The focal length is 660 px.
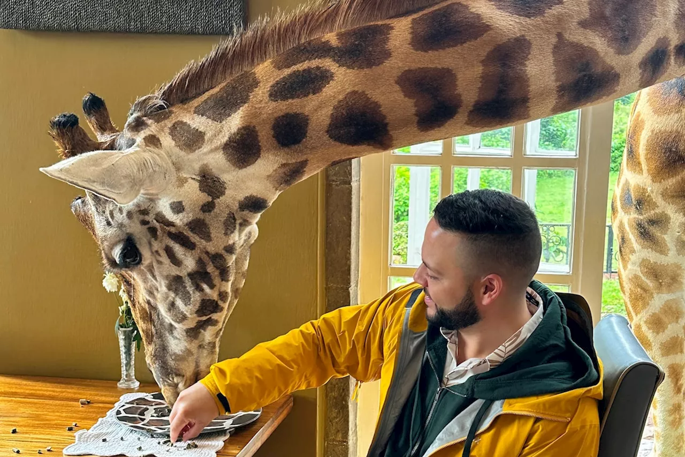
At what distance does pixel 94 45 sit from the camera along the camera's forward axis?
1947 mm

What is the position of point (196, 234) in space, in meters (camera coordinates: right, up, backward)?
(-0.28, -0.01, -1.25)

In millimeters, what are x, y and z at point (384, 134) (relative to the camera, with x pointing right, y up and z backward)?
(74, 165, -1165)

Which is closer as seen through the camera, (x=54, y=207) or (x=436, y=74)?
(x=436, y=74)

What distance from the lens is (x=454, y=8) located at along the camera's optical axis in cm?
113

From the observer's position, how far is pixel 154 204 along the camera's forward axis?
1223mm

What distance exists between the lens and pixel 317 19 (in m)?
1.17

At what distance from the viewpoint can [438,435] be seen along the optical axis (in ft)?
4.07

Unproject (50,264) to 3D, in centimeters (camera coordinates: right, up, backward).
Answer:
(-91, -11, -206)

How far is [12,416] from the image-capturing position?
5.76 feet

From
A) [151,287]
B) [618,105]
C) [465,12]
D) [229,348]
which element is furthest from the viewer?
[618,105]

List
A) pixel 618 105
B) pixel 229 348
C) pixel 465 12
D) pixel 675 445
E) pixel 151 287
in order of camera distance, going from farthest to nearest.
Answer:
pixel 618 105 → pixel 229 348 → pixel 675 445 → pixel 151 287 → pixel 465 12

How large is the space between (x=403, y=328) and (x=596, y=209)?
952mm

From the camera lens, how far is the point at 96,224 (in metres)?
1.29

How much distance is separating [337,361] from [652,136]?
908 mm

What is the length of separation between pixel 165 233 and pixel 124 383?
913 mm

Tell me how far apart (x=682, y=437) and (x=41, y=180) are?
1.95 m

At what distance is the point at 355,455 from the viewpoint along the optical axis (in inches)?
83.4

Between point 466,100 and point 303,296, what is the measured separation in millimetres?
994

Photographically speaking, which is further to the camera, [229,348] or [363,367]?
[229,348]

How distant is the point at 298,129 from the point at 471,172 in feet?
3.35

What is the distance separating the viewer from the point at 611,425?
1181 millimetres

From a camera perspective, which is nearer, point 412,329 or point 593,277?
point 412,329
